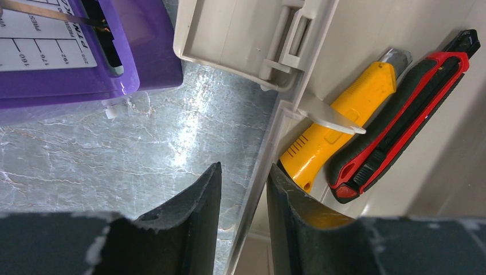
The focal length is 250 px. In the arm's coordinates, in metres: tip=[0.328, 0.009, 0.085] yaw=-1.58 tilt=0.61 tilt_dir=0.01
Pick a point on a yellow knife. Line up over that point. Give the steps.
Yellow knife: at (367, 94)
Where the gripper would land: (245, 136)
Gap right in the image ≈ 0.091 m
Gap up in the image ≈ 0.040 m
Image right, in the arm's axes = (cos(yaw), sin(yaw)) = (cos(-1.58), sin(-1.58)) = (-0.009, -1.000)
Image up, in the arm's axes = (-sin(yaw), cos(yaw)) = (1.000, -0.009)
Move = gap right × image right + gap up × image up = 0.091 × (-0.009, -1.000) + 0.040 × (1.000, -0.009) = (0.039, -0.091) m
New position = tip + move = (0.328, 0.009) + (0.039, -0.091) = (0.367, -0.082) m
Distance to move = √(0.039² + (-0.091)²) = 0.099 m
Lined up before the move (within 0.02 m)? 0.099 ≥ 0.02, so no
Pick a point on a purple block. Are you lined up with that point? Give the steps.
Purple block: at (74, 51)
Where the gripper would land: (245, 136)
Gap right in the image ≈ -0.081 m
Gap up in the image ≈ 0.065 m
Image right, in the arm's axes = (cos(yaw), sin(yaw)) = (cos(-1.58), sin(-1.58)) = (-0.009, -1.000)
Image up, in the arm's axes = (-sin(yaw), cos(yaw)) = (1.000, -0.009)
Move = gap right × image right + gap up × image up = -0.081 × (-0.009, -1.000) + 0.065 × (1.000, -0.009) = (0.066, 0.080) m
New position = tip + move = (0.328, 0.009) + (0.066, 0.080) = (0.394, 0.089) m
Distance to move = √(0.066² + 0.080²) = 0.104 m
Lined up (within 0.02 m)? 0.104 ≥ 0.02, so no
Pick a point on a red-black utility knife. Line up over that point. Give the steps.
Red-black utility knife: at (401, 114)
Where the gripper would land: (245, 136)
Gap right in the image ≈ 0.120 m
Gap up in the image ≈ 0.024 m
Image right, in the arm's axes = (cos(yaw), sin(yaw)) = (cos(-1.58), sin(-1.58)) = (-0.009, -1.000)
Image up, in the arm's axes = (-sin(yaw), cos(yaw)) = (1.000, -0.009)
Move = gap right × image right + gap up × image up = 0.120 × (-0.009, -1.000) + 0.024 × (1.000, -0.009) = (0.023, -0.120) m
New position = tip + move = (0.328, 0.009) + (0.023, -0.120) = (0.351, -0.111) m
Distance to move = √(0.023² + (-0.120)²) = 0.122 m
Lined up before the move (within 0.02 m)? 0.122 ≥ 0.02, so no
